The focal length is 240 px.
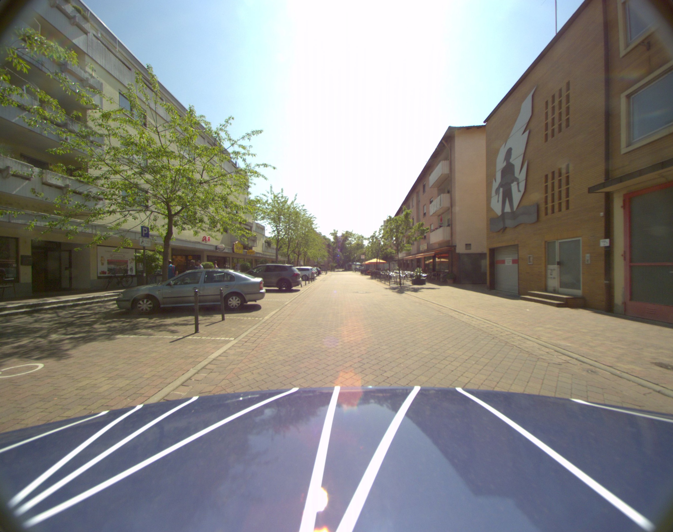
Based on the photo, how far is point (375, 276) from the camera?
2747 centimetres

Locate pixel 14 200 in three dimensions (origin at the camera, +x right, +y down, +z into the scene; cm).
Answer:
(-1267, -266, 927)

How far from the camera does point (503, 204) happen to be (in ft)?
40.7

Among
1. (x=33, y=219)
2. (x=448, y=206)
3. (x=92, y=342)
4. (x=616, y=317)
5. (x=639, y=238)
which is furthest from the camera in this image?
(x=448, y=206)

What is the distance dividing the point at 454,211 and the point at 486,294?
9230mm

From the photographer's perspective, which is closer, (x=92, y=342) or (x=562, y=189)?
(x=92, y=342)

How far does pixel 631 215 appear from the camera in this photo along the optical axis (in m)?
6.52

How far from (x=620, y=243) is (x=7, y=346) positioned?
1517 centimetres

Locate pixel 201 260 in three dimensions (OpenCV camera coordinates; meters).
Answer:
(-15.70, -0.95, 27.21)

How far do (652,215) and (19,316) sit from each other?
58.4 ft

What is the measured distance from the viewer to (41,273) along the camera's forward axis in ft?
40.7

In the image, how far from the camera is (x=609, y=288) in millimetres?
7060

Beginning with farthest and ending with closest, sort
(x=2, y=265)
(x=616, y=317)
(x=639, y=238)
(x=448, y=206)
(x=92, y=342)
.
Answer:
(x=448, y=206)
(x=2, y=265)
(x=616, y=317)
(x=639, y=238)
(x=92, y=342)

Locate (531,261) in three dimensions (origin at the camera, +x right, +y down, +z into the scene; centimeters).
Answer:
(859, -33, 1050)

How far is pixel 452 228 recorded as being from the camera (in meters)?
19.8

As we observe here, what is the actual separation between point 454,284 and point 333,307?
13947 millimetres

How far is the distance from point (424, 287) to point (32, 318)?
62.3 ft

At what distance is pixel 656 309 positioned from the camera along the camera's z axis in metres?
5.97

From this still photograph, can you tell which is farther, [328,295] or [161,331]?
[328,295]

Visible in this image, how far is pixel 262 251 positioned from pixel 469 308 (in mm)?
34362

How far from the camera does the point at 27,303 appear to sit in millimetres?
8608

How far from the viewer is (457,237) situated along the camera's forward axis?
1895cm

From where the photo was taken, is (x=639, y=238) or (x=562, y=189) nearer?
(x=639, y=238)
